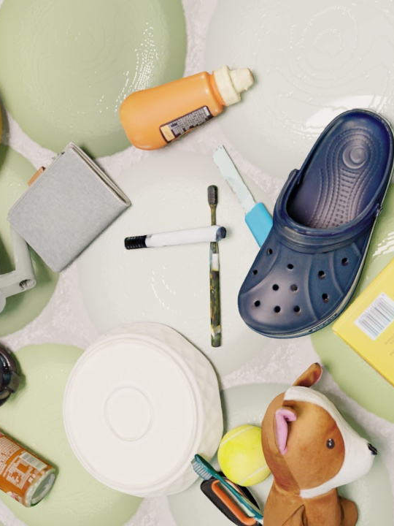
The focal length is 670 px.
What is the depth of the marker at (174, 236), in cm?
76.0
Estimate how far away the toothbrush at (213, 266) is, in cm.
75.9
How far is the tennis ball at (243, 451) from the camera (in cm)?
74.4
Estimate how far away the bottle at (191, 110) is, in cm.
72.9
